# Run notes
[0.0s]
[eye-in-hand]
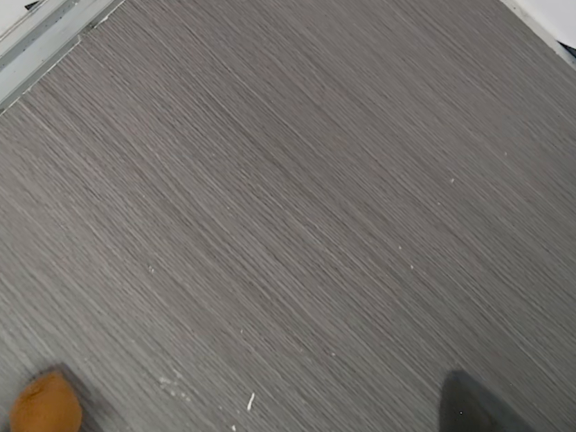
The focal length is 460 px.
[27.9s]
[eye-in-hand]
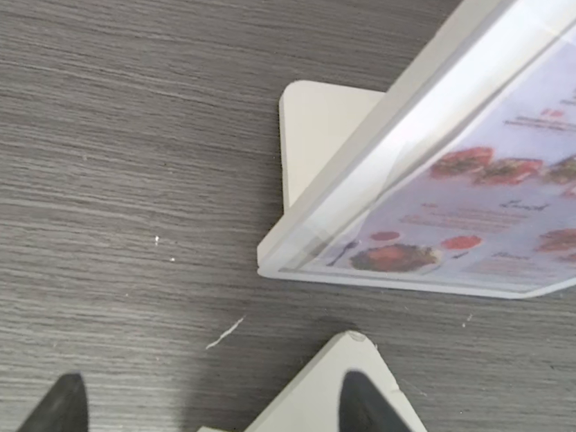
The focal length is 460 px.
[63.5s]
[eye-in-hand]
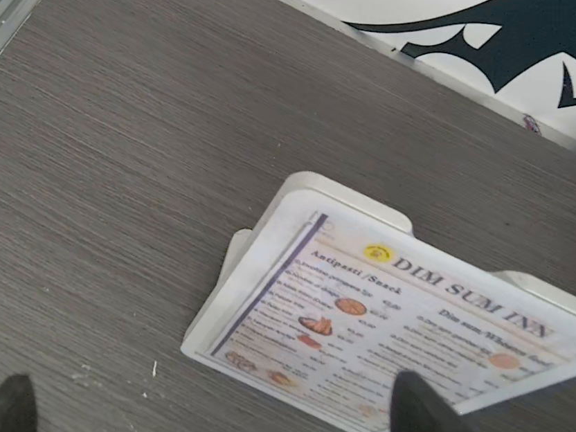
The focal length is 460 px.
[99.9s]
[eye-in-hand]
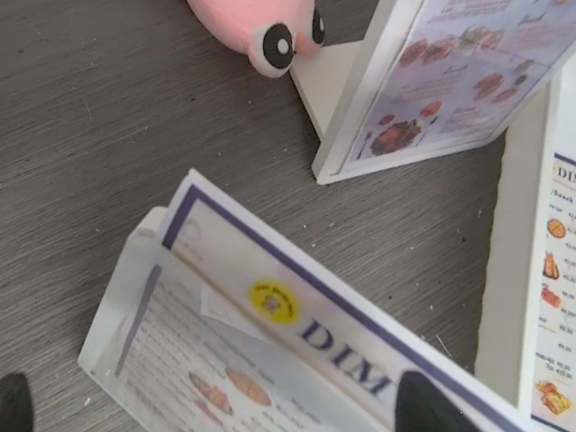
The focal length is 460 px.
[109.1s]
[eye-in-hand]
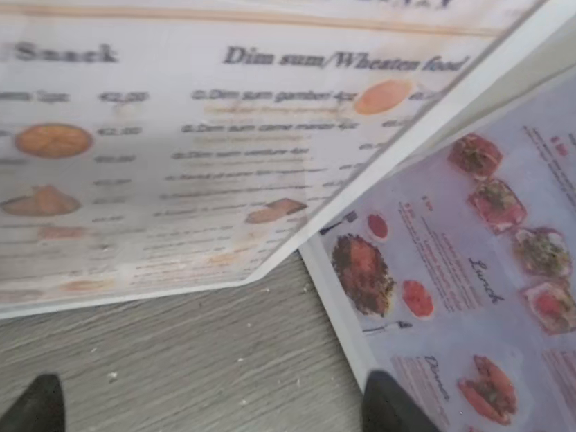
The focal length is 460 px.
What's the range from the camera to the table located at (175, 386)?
248 mm
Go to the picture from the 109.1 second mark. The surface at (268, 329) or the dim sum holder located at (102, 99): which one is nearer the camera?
the dim sum holder located at (102, 99)
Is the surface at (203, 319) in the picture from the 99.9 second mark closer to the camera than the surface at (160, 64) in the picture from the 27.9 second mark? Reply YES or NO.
YES
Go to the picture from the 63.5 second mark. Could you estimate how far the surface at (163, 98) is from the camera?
429 mm
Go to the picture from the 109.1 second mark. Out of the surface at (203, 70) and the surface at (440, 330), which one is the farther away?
the surface at (440, 330)
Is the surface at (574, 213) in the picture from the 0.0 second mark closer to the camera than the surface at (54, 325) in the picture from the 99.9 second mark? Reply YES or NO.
NO
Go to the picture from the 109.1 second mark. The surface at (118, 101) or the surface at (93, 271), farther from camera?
the surface at (93, 271)
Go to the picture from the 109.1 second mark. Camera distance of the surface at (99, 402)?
230 mm
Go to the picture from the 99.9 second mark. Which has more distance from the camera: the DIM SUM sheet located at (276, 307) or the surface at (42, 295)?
the surface at (42, 295)
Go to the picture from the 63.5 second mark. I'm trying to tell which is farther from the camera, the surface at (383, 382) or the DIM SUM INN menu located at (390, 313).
the surface at (383, 382)
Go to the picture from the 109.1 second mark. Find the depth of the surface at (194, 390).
252 mm
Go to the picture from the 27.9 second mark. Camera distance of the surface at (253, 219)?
255 mm
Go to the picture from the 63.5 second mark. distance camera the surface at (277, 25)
501 mm
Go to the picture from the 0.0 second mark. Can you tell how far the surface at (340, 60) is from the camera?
374 mm
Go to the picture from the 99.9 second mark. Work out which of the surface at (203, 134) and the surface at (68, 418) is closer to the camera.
the surface at (68, 418)
